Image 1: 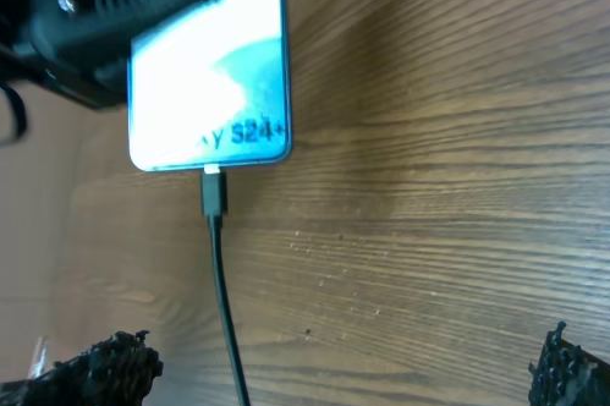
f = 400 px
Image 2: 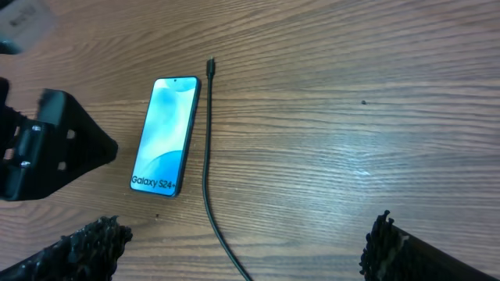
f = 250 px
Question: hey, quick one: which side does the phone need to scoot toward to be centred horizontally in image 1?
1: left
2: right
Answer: 2

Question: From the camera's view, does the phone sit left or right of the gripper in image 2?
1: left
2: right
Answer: 1

